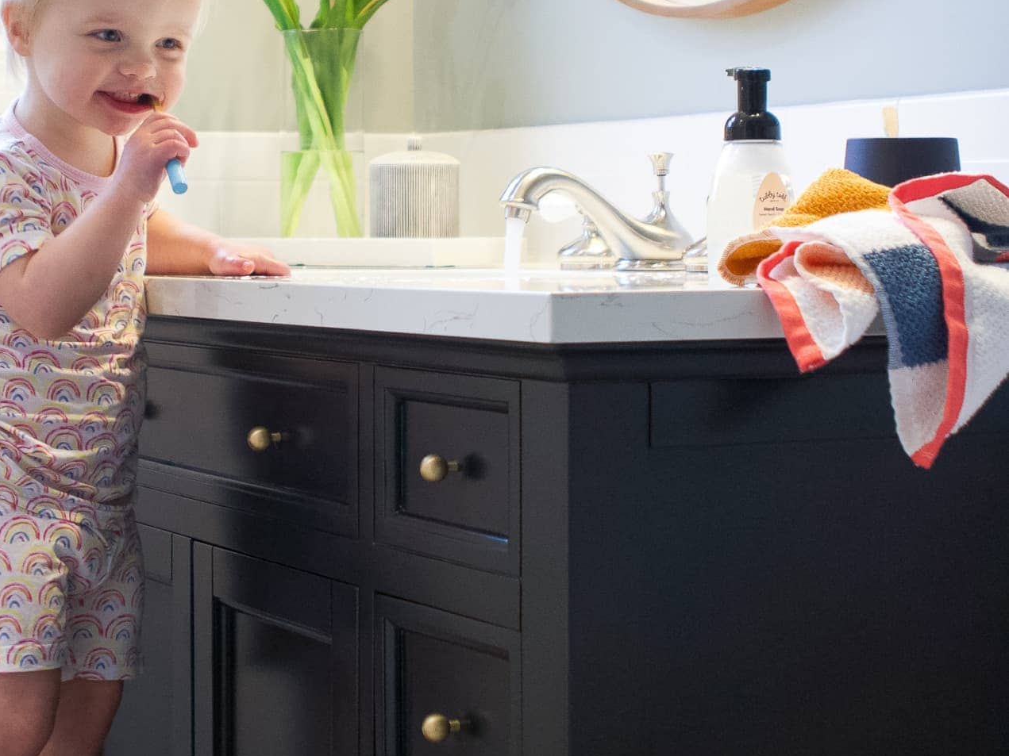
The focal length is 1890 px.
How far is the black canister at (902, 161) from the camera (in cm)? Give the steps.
Endpoints: (844, 161), (959, 161)
Actual size ≈ 8.8 cm
Size in pixels = 959 - 844 = 115 px
Depth = focal length × actual size / size in pixels = 1890 × 8.8 / 115 = 144.6 cm
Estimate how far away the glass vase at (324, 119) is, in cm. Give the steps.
Endpoints: (340, 27), (340, 235)
Actual size ≈ 27.3 cm
Size in pixels = 235 - 27 = 208 px
Depth = focal length × actual size / size in pixels = 1890 × 27.3 / 208 = 248.1 cm
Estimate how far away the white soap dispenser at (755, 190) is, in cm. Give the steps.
Endpoints: (765, 69), (709, 285)
Actual size ≈ 18.2 cm
Size in pixels = √((765 - 709)² + (285 - 69)²) = 223 px
Depth = focal length × actual size / size in pixels = 1890 × 18.2 / 223 = 154.3 cm
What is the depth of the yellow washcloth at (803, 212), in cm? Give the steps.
Endpoints: (720, 271), (883, 184)
Actual size ≈ 13.2 cm
Size in pixels = √((883 - 720)² + (271 - 184)²) = 185 px
Depth = focal length × actual size / size in pixels = 1890 × 13.2 / 185 = 134.9 cm
